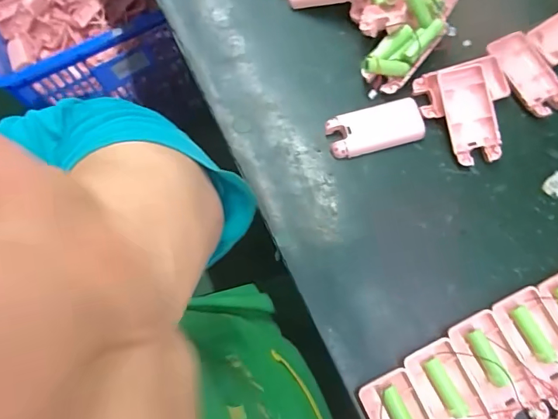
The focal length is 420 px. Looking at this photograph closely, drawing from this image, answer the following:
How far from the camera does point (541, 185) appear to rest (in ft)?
1.30

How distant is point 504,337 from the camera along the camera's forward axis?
350 millimetres

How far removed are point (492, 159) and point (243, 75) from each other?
0.27 m

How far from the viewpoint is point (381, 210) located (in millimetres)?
398

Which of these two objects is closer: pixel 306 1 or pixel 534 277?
pixel 534 277

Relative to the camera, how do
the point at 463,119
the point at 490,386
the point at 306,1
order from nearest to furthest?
the point at 490,386 < the point at 463,119 < the point at 306,1

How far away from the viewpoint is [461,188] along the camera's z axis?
401 mm

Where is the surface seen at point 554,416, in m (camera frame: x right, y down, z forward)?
(0.225, 0.169, 0.331)

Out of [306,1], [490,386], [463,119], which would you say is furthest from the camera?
[306,1]

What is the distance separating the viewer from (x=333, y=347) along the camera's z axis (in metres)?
0.37

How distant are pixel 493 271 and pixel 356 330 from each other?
5.38 inches

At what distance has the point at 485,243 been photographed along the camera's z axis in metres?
0.38

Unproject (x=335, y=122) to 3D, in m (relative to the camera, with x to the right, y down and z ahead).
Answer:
(0.056, -0.086, 0.416)

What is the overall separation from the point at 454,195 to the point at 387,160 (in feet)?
0.24

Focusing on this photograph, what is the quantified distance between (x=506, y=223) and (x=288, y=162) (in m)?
0.22

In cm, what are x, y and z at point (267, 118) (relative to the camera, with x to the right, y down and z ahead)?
(-1.1, -9.3, 43.7)

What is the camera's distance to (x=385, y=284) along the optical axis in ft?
1.24

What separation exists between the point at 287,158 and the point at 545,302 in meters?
0.27

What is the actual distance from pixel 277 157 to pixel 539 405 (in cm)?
31.6

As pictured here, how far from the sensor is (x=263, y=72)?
0.46 metres

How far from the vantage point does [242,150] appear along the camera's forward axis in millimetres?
428

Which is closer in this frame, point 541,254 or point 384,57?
point 541,254

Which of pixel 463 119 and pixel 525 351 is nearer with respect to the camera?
pixel 525 351
